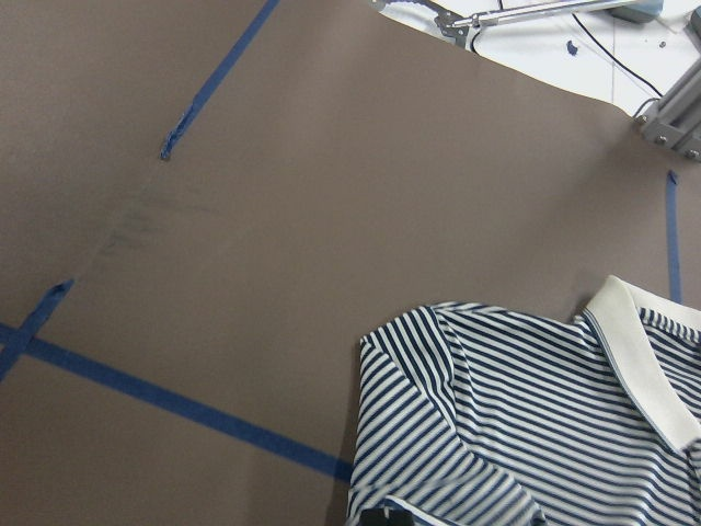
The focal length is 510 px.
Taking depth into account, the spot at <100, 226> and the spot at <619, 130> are 0.458 metres apart.
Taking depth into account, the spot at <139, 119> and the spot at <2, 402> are 0.207 metres apart.
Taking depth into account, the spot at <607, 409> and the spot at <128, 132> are 0.374 metres apart.
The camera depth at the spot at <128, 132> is 0.359 metres.
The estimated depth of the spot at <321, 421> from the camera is 0.288 metres.
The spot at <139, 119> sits 0.367 metres from the camera.
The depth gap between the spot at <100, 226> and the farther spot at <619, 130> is 0.168 metres.
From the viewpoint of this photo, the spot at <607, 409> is 0.329 metres away.
